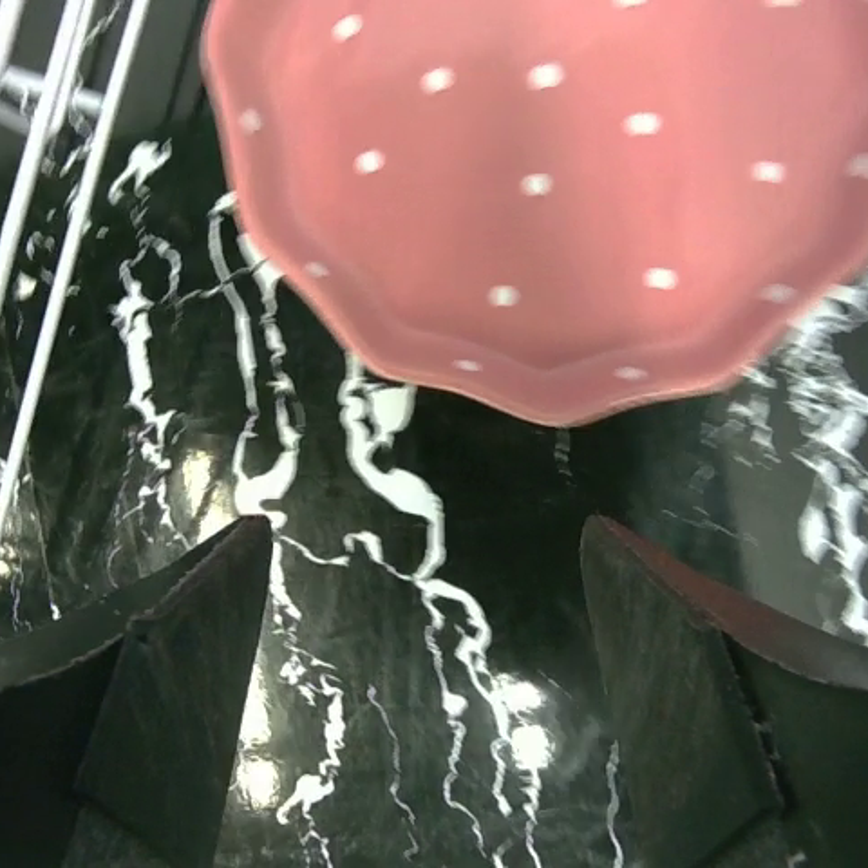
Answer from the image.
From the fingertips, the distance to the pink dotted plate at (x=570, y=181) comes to 118 mm.
